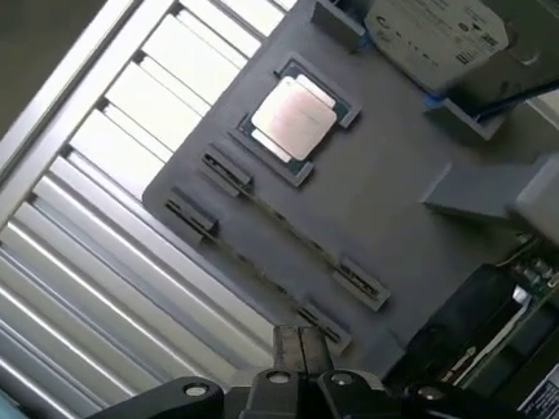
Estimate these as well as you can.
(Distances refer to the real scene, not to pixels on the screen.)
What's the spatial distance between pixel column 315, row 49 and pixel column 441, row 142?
approximately 101mm

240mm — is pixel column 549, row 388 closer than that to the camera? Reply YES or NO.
NO

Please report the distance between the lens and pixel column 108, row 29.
approximately 330mm

